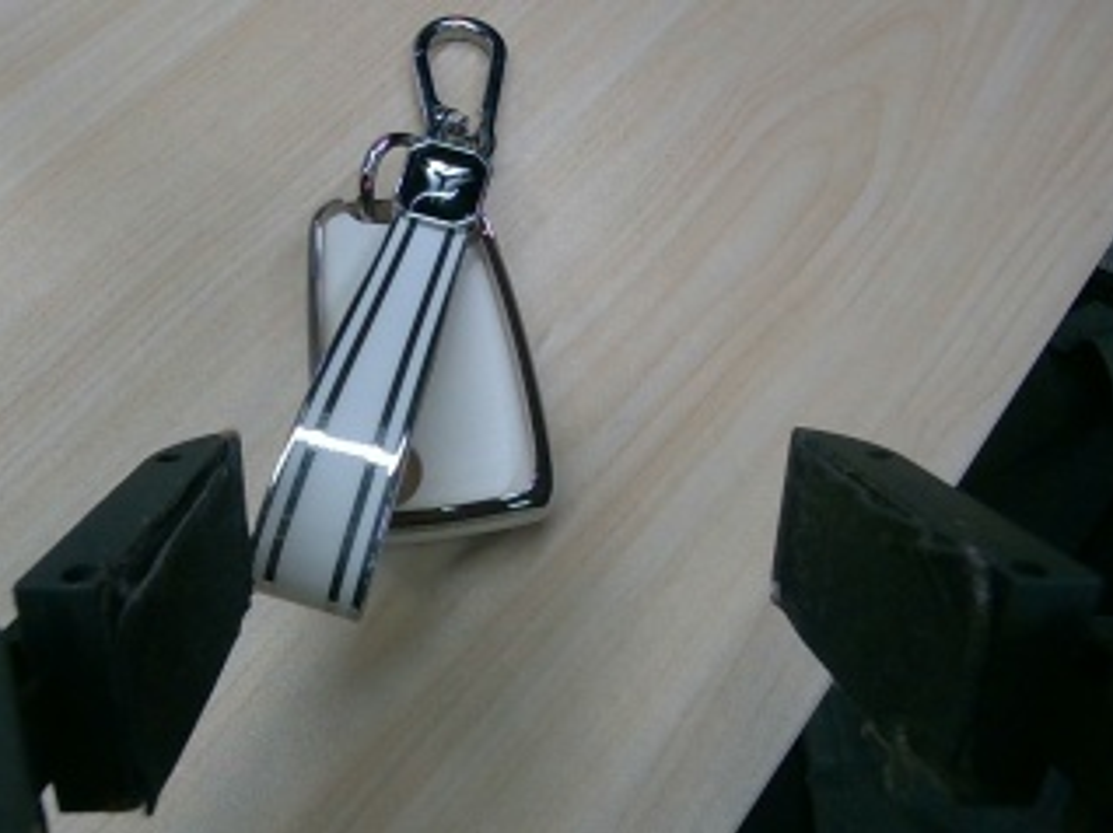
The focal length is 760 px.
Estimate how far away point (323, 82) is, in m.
0.174
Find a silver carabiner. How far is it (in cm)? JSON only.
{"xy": [435, 33], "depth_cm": 17.8}
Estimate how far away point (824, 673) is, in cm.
13.1
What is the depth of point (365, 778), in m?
0.122
